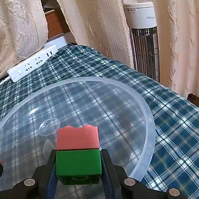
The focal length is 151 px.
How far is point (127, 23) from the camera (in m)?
0.439
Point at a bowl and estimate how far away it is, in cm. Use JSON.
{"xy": [149, 118], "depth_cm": 14.2}
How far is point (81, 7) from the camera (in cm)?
45.6
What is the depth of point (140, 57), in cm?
54.1
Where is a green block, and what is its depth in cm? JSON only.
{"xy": [79, 163], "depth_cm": 10.0}
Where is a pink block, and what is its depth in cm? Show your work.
Location: (77, 138)
Edges: (56, 138), (98, 136)
Size in the image = sqrt((98 - 56)**2 + (138 - 136)**2) = 42 px
Physical size ~ 3.1 cm
Distance = focal length * physical size / size in the image = 151 * 3.1 / 42 = 11.1 cm
